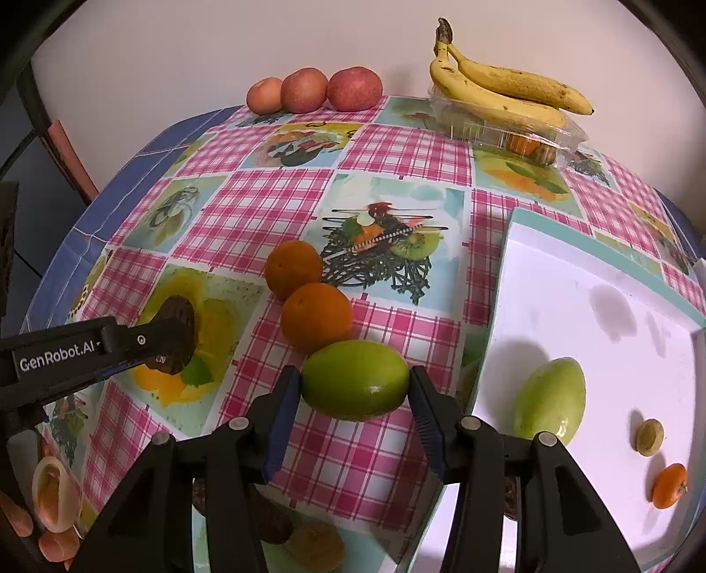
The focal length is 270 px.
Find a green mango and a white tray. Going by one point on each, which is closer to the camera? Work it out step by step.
Green mango: at (355, 381), depth ~ 10.3 cm
White tray: at (574, 273), depth ~ 15.1 cm
Depths: 10.3 < 15.1
Closer: green mango
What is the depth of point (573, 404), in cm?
8.4
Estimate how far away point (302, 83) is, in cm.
28.7
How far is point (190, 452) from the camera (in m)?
0.06
